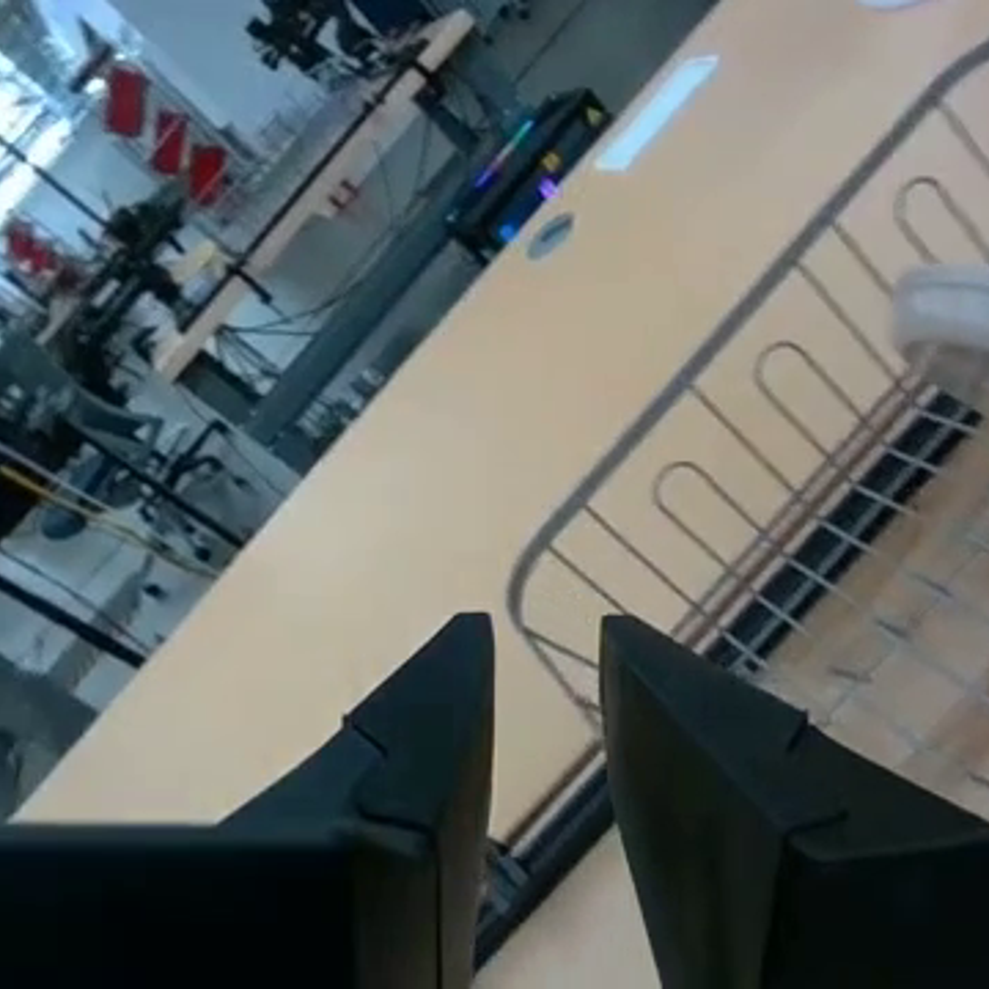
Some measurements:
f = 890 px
**Question:** how far forward must the claw go to be level with the rack at (809, 523)
**Answer:** Ignoring sideways offset, the rack at (809, 523) is ahead of the fingertips along the gripper's pointing direction by 37.9 cm.

**Question:** Measure the sideways offset of the rack at (809, 523) from the jaws.
**Answer:** The side-to-side move that centers the gripper on the rack at (809, 523) is 18.7 cm right.

